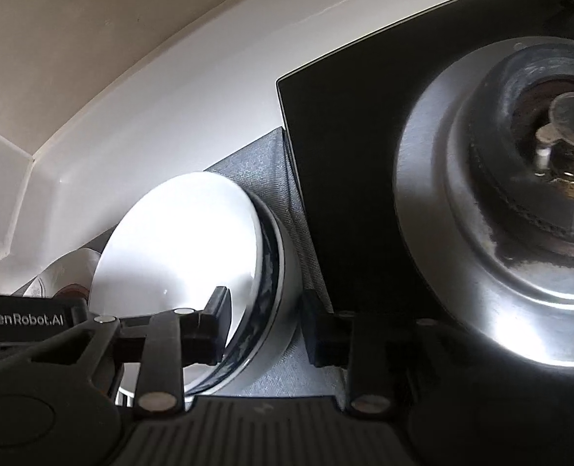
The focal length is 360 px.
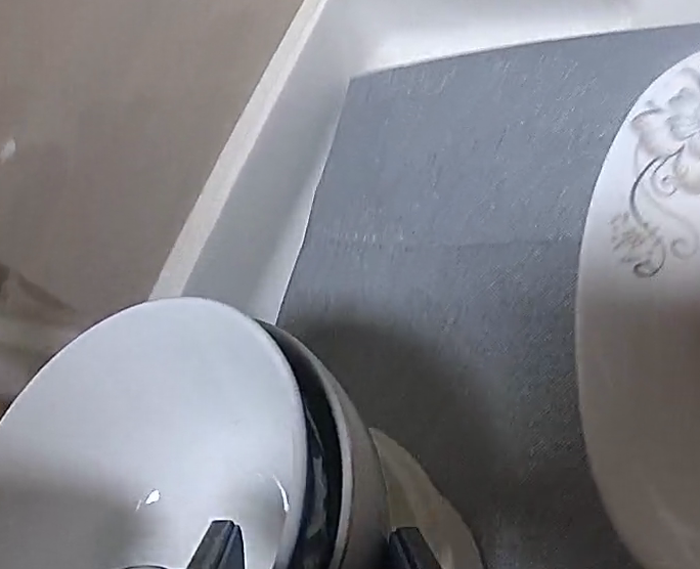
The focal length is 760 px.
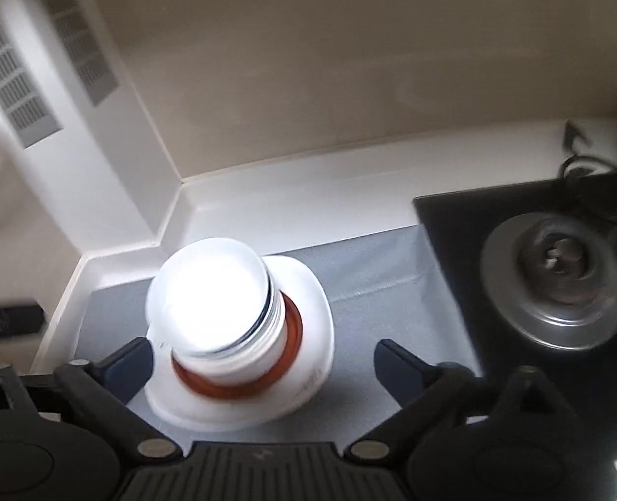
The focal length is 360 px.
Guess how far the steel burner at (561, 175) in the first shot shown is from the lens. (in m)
Close to 0.126 meters.
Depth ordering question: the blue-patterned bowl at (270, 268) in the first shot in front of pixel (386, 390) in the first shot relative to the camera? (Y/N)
N
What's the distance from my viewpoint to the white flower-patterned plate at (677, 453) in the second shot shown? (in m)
0.200 meters, roughly.
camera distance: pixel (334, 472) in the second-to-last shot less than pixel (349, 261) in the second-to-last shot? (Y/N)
Y
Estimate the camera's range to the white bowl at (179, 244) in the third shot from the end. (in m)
Around 0.200 meters.
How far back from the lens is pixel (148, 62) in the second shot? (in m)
Maybe 0.320 meters.
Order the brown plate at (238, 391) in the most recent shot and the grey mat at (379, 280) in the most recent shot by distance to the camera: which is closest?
It's the brown plate.
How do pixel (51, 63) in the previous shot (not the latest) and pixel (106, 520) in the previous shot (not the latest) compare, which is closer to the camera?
Going with pixel (106, 520) in the previous shot (not the latest).
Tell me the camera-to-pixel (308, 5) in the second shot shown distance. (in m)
I'd estimate 0.388 meters.
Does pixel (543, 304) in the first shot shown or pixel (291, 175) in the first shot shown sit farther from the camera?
The farther one is pixel (291, 175) in the first shot shown.
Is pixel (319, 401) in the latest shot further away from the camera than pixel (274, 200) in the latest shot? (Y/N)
N
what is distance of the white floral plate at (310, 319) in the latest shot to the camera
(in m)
Around 0.384 meters.
